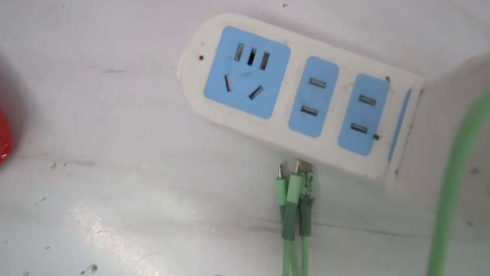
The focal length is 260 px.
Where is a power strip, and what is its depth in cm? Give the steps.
Location: (290, 90)
Endpoints: (181, 56), (407, 132)
Apparent size = √((407 - 181)² + (132 - 56)²) = 238 px
Actual size ≈ 11.1 cm
Distance = focal length · actual size / apparent size = 260 · 11.1 / 238 = 12.1 cm
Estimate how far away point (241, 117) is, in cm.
12.4
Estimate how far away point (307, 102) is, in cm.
12.2
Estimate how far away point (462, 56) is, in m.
0.15
